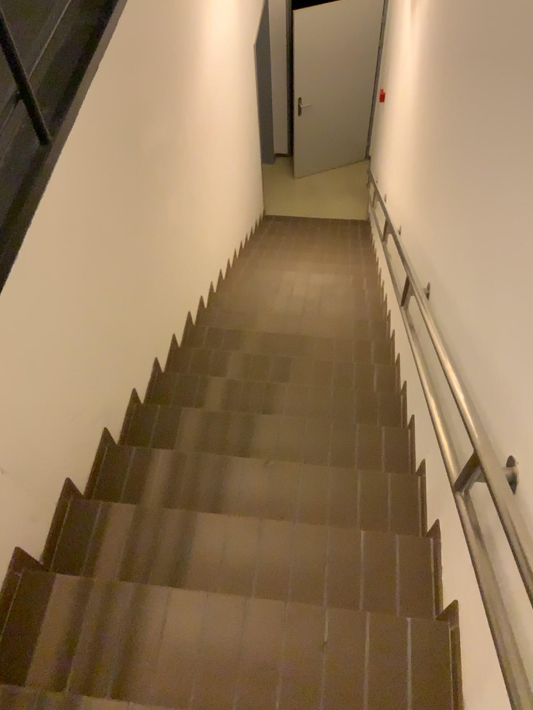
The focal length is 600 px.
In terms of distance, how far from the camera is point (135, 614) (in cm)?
158

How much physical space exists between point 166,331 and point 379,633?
1.94 meters

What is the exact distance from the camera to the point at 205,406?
2690 millimetres

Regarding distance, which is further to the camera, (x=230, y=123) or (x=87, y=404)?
(x=230, y=123)

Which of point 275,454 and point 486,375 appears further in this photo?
point 275,454

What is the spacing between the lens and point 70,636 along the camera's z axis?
5.13 feet

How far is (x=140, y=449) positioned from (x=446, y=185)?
4.92 ft

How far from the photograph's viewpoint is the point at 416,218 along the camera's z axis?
2.84m

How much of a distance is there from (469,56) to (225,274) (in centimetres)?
278

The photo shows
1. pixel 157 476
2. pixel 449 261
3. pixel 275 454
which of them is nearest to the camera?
pixel 449 261

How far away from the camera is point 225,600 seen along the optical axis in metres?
1.59

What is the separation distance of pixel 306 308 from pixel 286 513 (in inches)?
81.0

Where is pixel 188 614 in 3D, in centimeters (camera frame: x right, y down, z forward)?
(-20, 68, 157)

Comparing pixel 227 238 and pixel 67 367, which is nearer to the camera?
pixel 67 367

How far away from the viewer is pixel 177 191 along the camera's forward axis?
3042 mm

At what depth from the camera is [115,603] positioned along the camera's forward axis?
1.60 m

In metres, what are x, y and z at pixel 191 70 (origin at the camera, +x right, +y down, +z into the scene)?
(-0.39, -1.49, 3.13)

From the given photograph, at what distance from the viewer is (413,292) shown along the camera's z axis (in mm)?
2566

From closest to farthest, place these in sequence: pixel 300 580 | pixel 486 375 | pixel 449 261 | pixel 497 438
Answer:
pixel 497 438, pixel 486 375, pixel 300 580, pixel 449 261

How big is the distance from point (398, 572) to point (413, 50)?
112 inches

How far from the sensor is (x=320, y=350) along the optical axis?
328 centimetres

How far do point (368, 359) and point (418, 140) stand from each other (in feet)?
3.69

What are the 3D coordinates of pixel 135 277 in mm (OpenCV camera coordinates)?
(-550, -323, 2508)
